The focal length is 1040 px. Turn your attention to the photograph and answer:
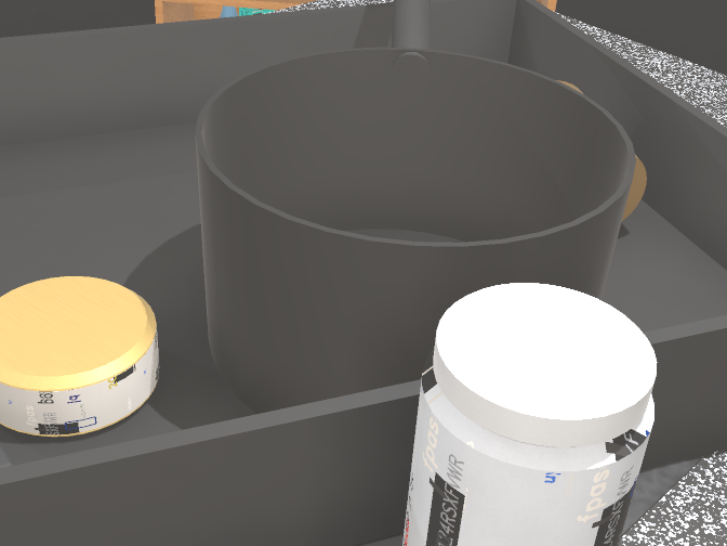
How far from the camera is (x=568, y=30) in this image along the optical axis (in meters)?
0.720

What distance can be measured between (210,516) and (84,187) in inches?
12.68

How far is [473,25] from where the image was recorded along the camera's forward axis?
30.49 inches

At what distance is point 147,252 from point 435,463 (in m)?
0.298

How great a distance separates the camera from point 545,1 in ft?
7.386

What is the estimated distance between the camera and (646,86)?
2.133 feet

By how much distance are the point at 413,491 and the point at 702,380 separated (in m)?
0.158

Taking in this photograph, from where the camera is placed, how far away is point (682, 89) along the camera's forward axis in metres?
0.838

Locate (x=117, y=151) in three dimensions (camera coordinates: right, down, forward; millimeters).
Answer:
(-165, -82, 690)

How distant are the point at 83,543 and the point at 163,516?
3.0 cm

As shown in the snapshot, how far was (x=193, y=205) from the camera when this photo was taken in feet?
2.088

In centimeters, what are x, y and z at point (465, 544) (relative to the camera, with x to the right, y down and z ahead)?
(3.4, 8.9, 34.4)

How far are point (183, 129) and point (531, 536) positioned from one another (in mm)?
467

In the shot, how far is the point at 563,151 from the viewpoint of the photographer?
54.1 centimetres

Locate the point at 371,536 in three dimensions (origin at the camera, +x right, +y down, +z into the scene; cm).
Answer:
(0.3, 10.8, 42.6)

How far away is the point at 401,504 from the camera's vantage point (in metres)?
0.421

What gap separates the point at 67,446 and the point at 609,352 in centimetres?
24.9

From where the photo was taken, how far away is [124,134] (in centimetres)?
71.0
